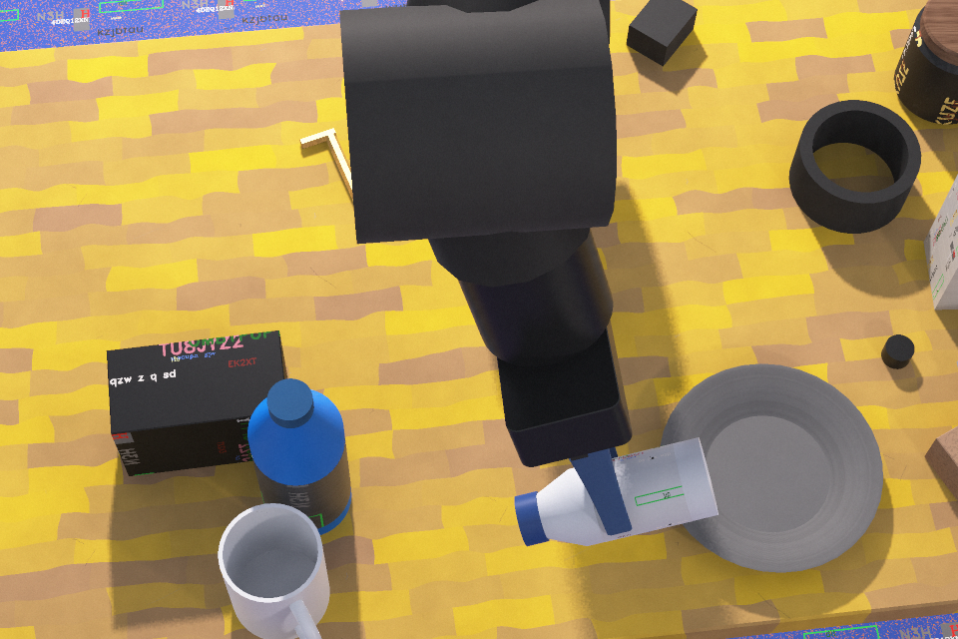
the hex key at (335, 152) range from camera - 1.43 meters.
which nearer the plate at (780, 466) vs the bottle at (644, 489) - The bottle.
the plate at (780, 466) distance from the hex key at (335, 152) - 0.44 meters.
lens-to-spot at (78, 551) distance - 1.29 meters.
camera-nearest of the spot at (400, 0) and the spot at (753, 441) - The spot at (753, 441).
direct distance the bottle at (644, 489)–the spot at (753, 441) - 0.35 meters.
